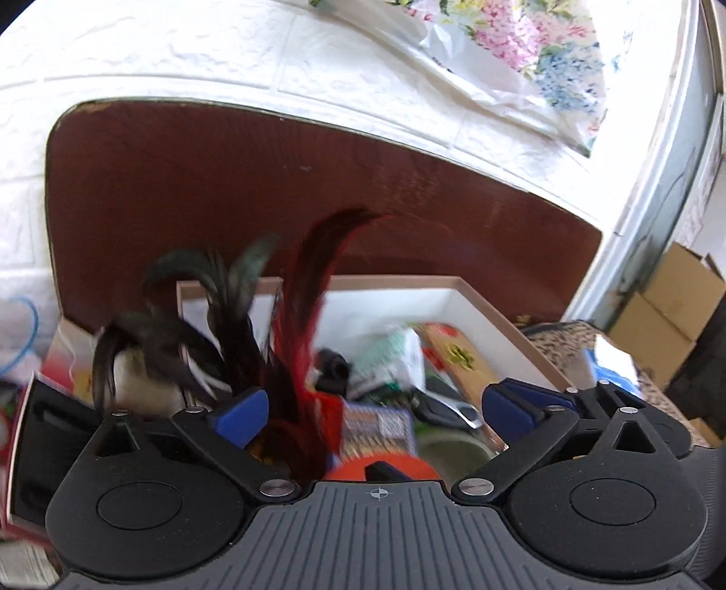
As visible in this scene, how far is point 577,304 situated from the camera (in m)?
0.836

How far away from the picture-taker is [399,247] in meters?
0.340

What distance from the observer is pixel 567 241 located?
1.677 feet

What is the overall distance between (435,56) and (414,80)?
0.031m

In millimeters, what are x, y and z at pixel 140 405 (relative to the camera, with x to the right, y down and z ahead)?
(-166, 69, 191)

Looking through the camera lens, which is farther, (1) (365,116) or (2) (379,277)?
(2) (379,277)

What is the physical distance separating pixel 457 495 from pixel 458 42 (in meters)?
0.331

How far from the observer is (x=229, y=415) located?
0.098 meters

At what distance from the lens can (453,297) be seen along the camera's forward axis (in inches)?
15.09

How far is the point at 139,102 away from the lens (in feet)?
0.497

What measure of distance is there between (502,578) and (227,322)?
0.636ft

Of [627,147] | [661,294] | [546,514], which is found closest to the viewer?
[546,514]

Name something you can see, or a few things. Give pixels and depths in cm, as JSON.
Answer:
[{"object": "box", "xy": [495, 318], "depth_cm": 34.5}]

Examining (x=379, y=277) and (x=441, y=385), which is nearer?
(x=441, y=385)

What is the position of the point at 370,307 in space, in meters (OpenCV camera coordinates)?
(-0.005, 0.000, 0.330)

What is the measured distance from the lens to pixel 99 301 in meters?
0.210

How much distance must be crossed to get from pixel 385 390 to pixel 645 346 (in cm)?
134.4

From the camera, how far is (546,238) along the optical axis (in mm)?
472
